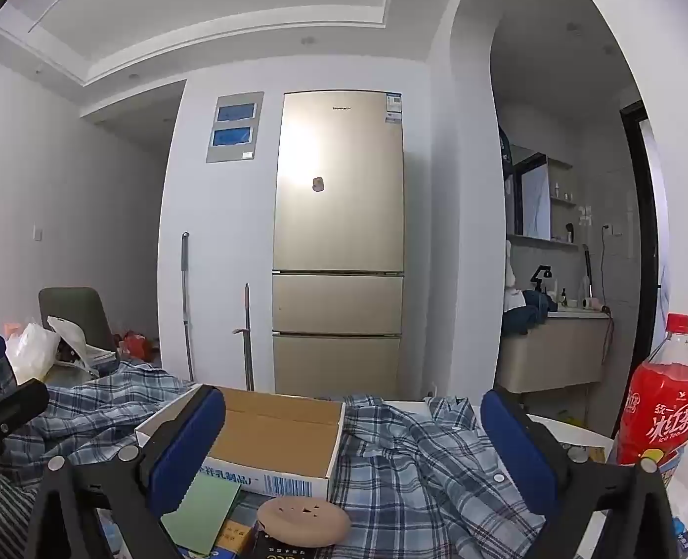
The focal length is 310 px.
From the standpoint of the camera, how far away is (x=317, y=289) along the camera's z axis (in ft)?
3.917

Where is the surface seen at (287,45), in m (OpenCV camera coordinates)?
(-0.380, -1.573, 1.565)

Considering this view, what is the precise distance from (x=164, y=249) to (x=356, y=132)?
1382 millimetres

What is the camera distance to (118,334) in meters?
2.614

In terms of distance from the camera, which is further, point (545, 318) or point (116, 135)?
point (116, 135)

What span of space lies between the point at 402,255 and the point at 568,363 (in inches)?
42.53

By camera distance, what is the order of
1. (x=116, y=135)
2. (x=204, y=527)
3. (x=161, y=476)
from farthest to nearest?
(x=116, y=135)
(x=204, y=527)
(x=161, y=476)

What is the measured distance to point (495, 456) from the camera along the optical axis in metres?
0.294

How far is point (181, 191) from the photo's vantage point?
1704mm

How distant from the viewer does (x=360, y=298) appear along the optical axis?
1191 millimetres

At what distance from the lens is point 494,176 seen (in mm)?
1244

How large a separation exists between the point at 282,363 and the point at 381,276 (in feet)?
1.752

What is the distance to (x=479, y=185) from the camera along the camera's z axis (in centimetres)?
124.9

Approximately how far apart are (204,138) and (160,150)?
2030 mm

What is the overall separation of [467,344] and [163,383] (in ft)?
3.928

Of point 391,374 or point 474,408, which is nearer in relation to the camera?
point 474,408

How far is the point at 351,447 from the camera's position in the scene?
14.38 inches

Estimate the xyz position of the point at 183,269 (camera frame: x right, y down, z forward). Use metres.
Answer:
(-0.993, -0.074, 1.700)

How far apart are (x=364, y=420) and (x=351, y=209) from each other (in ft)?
2.951

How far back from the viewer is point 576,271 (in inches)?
65.03

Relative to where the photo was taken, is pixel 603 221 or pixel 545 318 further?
pixel 603 221

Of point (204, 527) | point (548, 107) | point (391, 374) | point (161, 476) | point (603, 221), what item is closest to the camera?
point (161, 476)

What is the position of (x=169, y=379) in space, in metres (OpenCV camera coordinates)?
(-0.347, 0.192, 0.505)
